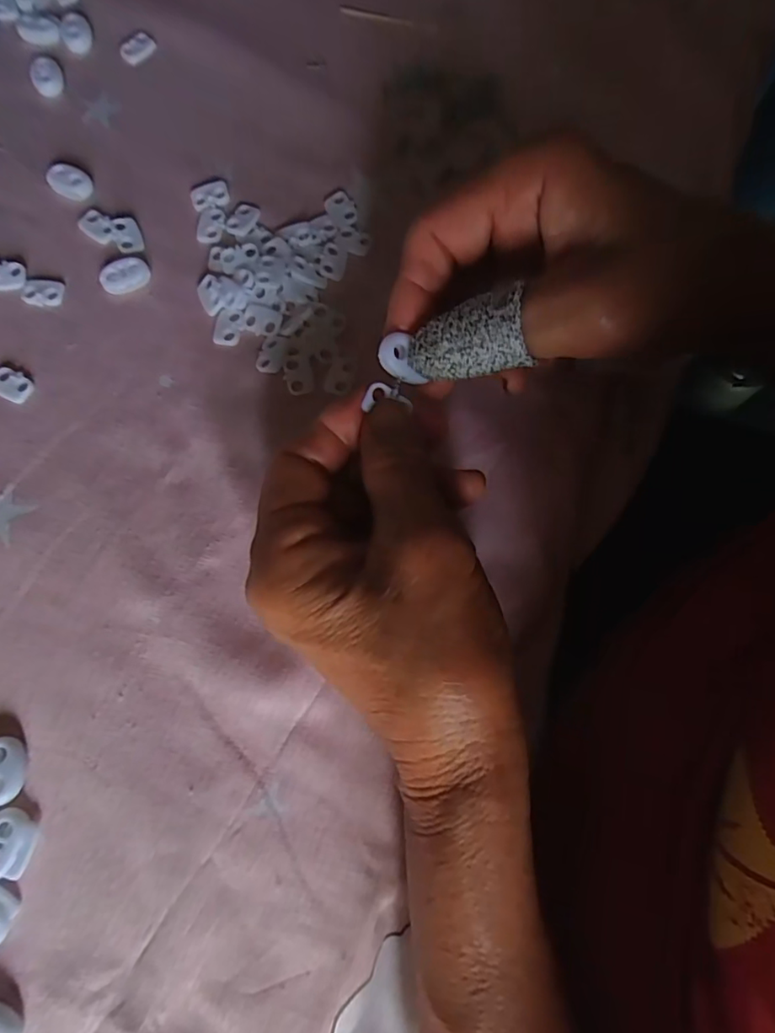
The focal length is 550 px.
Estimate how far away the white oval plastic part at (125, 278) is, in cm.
25.6
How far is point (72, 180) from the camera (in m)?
0.27
